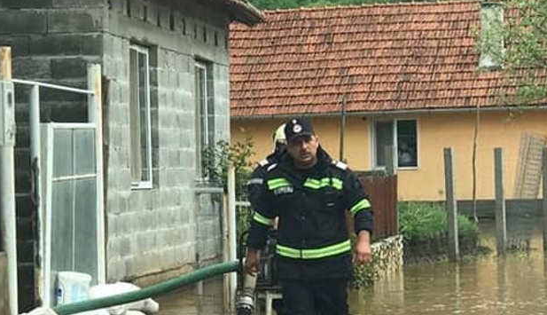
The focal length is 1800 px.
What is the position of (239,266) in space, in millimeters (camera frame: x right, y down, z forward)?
(-294, 951, 15641)

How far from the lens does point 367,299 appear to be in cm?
1975

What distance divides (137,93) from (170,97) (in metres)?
1.18

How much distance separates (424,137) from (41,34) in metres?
26.5

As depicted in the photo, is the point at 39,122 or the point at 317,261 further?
the point at 39,122

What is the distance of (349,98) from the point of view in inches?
1756

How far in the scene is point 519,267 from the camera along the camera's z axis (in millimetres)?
24680

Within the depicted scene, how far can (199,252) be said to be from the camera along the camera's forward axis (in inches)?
946

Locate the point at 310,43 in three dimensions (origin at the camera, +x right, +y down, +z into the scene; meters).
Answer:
(0.97, -2.95, 46.90)

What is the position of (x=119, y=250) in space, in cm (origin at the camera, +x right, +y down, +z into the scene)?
(-169, 102, 1967)

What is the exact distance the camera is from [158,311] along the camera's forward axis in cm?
1876

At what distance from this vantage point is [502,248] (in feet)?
91.0

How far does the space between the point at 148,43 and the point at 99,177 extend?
3.62m

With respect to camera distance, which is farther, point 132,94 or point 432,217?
point 432,217

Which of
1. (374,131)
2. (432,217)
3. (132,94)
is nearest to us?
(132,94)

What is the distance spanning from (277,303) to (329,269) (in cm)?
276

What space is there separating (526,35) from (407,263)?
1462 centimetres

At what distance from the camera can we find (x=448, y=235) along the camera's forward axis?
26999 millimetres

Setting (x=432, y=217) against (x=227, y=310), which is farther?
(x=432, y=217)

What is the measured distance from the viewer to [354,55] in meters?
46.1

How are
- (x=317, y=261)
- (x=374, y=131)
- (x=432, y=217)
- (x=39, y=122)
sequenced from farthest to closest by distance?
(x=374, y=131)
(x=432, y=217)
(x=39, y=122)
(x=317, y=261)

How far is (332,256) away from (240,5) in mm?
11644

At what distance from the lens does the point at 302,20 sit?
47.7 metres
